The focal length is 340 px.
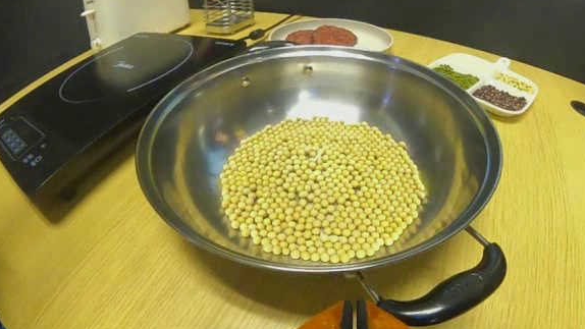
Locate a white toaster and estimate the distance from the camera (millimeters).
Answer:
[136,6], 515 millimeters

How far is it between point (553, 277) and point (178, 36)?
23.16 inches

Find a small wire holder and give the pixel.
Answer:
(228, 7)

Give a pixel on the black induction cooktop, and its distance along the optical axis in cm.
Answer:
[93, 96], 33.0 cm

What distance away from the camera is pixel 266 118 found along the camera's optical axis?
1.063 feet

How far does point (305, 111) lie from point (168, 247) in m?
0.197

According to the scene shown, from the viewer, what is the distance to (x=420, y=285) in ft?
0.650

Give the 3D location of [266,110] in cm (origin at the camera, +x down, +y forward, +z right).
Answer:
(-6.1, 32.4, -2.7)

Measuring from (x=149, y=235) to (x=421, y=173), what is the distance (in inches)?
9.19

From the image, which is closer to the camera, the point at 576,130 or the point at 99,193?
the point at 99,193

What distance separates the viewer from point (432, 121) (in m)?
0.267

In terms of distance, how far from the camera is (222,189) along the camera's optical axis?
0.264 meters

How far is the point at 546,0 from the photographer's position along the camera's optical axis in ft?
1.372

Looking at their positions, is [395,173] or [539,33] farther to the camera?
[539,33]

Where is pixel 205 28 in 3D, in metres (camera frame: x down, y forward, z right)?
(-0.337, 0.651, -0.205)

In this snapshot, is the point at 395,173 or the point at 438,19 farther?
the point at 438,19

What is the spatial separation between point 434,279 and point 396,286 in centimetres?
2.8

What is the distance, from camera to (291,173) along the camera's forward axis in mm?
273

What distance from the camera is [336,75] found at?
1.055 ft

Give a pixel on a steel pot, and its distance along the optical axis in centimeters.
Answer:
(320, 146), 29.5 centimeters

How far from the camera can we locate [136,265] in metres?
0.222
